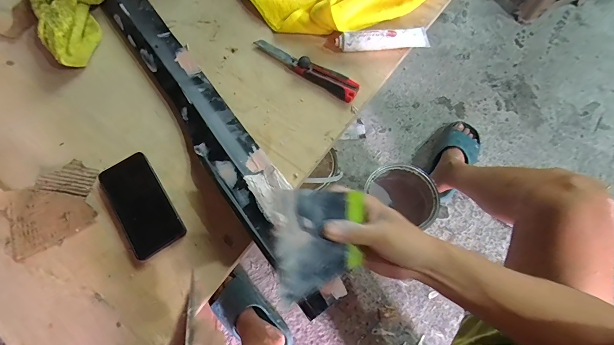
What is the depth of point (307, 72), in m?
0.561
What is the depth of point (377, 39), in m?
0.566
